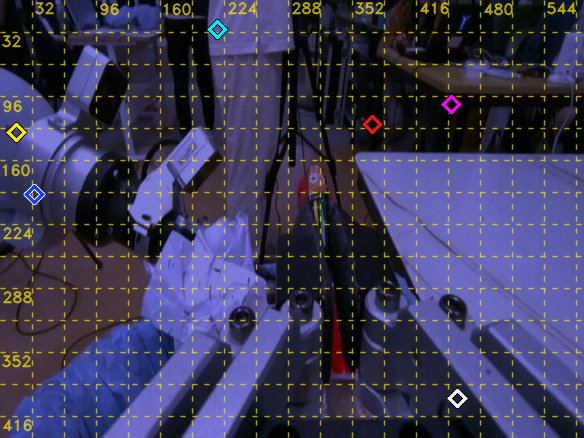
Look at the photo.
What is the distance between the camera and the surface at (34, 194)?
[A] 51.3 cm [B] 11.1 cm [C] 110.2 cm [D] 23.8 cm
D
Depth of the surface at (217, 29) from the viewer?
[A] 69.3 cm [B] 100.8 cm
B
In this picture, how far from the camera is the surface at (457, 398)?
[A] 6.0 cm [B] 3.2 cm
A
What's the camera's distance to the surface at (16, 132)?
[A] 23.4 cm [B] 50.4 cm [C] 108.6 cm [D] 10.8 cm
A
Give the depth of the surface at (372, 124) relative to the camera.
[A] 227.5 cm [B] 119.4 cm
A
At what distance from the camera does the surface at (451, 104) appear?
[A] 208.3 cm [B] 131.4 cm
B
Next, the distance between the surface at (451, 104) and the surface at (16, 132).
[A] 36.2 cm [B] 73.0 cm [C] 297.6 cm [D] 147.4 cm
D
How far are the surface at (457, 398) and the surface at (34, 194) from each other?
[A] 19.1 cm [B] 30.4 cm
B
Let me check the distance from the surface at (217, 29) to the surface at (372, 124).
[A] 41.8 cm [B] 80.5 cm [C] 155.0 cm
C
